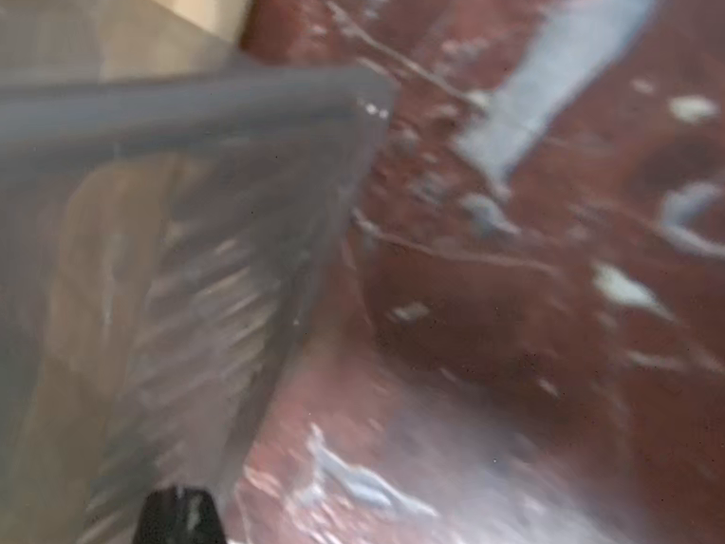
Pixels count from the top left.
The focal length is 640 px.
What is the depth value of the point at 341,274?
0.114 meters
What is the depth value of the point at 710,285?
0.091 meters
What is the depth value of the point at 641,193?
0.091 meters
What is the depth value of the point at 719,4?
0.082 meters
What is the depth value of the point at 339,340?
0.118 meters
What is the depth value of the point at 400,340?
0.112 meters
